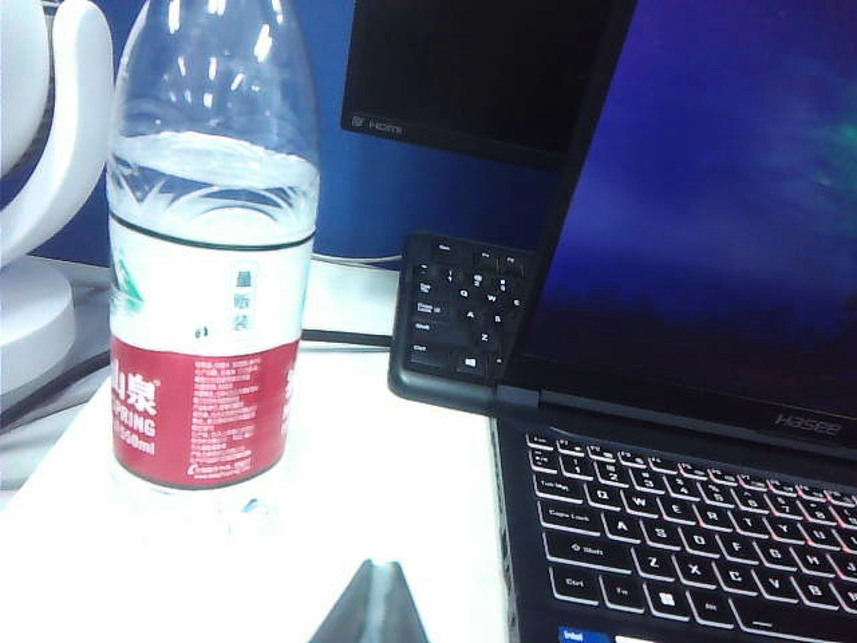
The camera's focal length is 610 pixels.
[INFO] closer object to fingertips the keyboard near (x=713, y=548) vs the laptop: The keyboard.
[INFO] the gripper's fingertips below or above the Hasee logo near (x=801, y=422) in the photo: Below.
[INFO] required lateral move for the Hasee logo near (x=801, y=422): Right.
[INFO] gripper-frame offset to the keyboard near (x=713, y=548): 5.1 inches right / 5.5 inches down / 4.9 inches forward.
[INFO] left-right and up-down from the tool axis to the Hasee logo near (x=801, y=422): 8.4 inches right / 5.5 inches down.
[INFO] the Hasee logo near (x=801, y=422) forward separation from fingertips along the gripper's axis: 8.5 inches.
